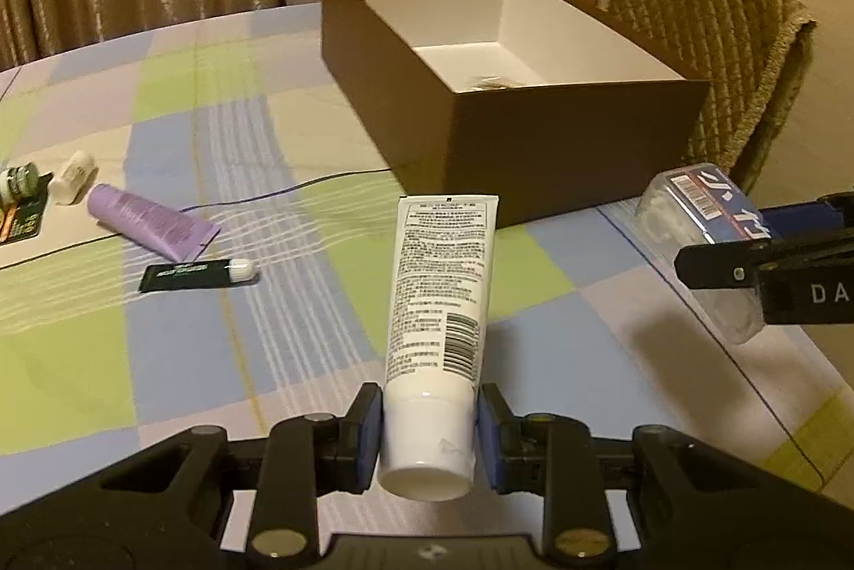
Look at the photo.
Comparing the green jar with the white tube seen at (440,305), the nearer to the camera is the white tube.
The distance between the lens and the purple tube seen at (148,222) is 0.323 metres.
In this image, the depth of the small white bottle is roughly 0.347 metres.
Seen from the camera, of the tablecloth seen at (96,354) and the small dark green tube seen at (197,274) the further one is the small dark green tube.
The distance from the purple tube seen at (148,222) to the tablecloth is 0.103 metres.
